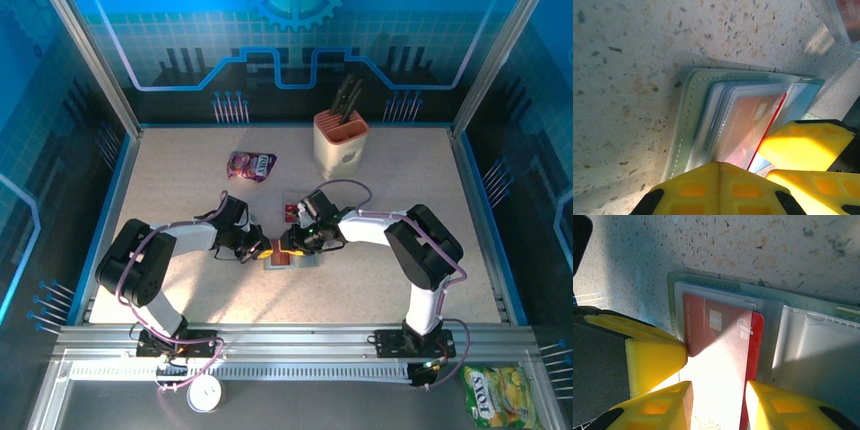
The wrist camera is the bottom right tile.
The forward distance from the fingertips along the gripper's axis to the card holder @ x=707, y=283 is 4 cm.
